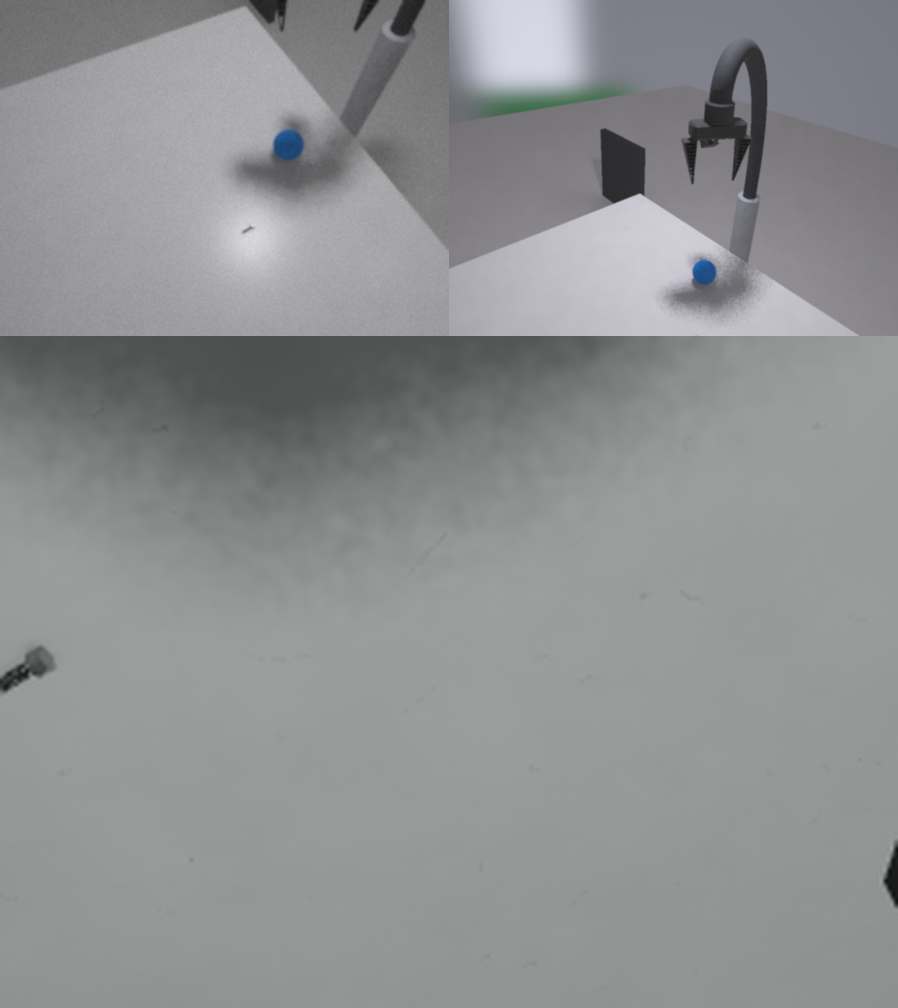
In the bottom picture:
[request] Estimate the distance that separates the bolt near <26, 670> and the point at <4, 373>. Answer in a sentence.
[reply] The bolt near <26, 670> and the point at <4, 373> sit about 109 millimetres from each other.
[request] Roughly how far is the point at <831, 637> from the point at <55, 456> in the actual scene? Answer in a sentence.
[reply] Between the point at <831, 637> and the point at <55, 456>, the distance is 282 millimetres.
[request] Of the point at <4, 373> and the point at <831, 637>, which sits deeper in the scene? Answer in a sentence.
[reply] In terms of distance to the camera, between the point at <4, 373> and the point at <831, 637> the larger belongs to the point at <831, 637>.
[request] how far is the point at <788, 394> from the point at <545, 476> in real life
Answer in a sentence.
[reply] Between the point at <545, 476> and the point at <788, 394>, the distance is 81 millimetres.
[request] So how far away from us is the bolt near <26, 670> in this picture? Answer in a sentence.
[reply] The distance between the camera and the bolt near <26, 670> comes out to 440 millimetres.
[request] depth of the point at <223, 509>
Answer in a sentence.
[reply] The z-distance from the camera to the point at <223, 509> is 419 millimetres.
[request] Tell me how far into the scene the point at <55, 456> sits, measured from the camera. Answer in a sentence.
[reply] The distance between the lens and the point at <55, 456> is 400 millimetres.
